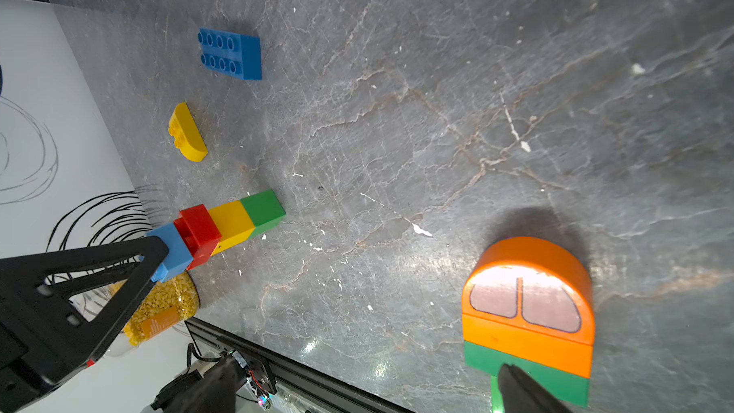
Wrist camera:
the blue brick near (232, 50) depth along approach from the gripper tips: 20.4 cm
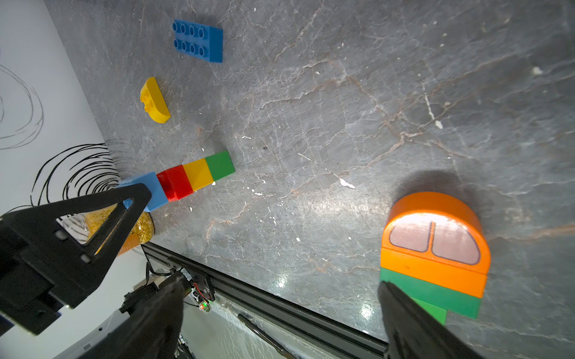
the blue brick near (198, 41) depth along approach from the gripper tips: 20.4 cm
